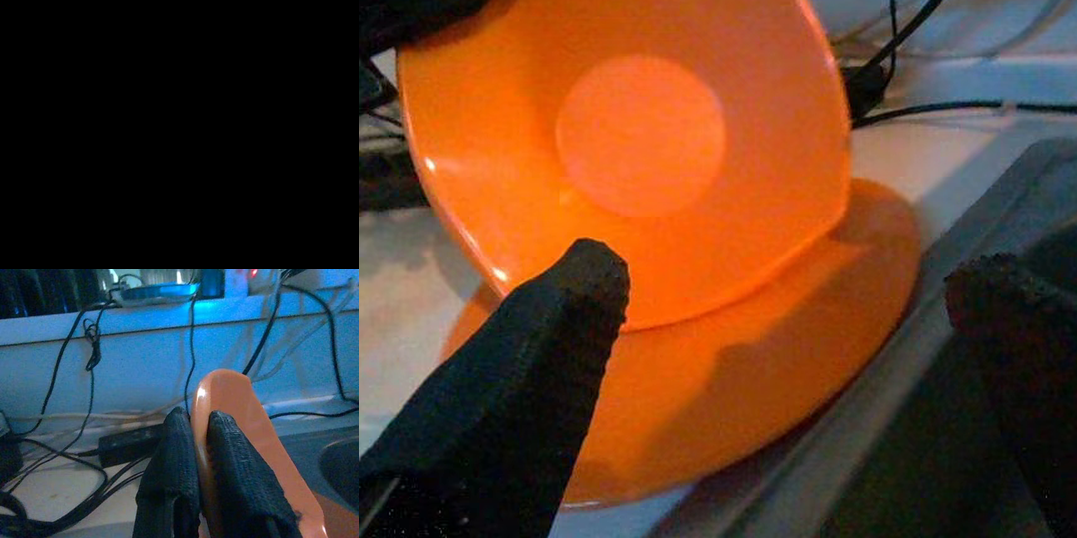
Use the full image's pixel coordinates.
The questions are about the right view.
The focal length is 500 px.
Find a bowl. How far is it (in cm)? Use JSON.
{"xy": [628, 125], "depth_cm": 25.6}
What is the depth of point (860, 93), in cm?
42.2
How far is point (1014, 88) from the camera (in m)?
0.37
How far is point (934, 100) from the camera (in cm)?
41.0
